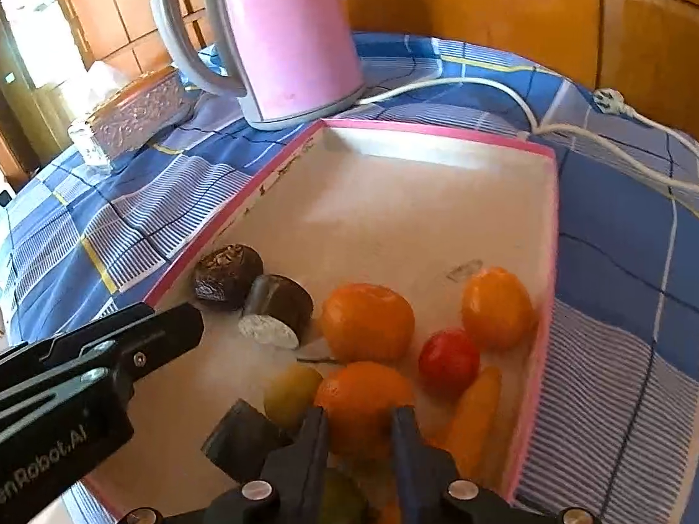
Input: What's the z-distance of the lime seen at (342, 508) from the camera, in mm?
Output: 115 mm.
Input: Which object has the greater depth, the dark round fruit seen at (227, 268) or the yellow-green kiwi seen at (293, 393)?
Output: The dark round fruit.
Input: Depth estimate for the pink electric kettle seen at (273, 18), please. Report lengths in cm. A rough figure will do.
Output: 27 cm.
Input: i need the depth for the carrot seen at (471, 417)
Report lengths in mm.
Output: 131 mm.
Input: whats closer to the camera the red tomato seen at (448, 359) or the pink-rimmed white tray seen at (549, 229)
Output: The red tomato.
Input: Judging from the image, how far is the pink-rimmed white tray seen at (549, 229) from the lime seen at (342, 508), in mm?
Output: 165 mm.
